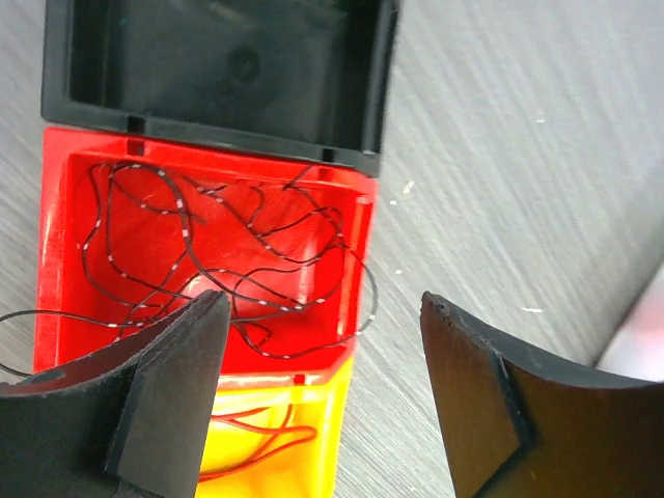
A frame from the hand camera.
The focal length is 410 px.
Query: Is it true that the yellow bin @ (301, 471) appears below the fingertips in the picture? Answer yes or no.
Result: yes
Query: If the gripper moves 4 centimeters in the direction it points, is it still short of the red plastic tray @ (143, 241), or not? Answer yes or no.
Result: yes
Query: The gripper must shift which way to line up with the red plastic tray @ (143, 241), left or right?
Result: left
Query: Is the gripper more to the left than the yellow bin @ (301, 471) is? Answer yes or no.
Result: no
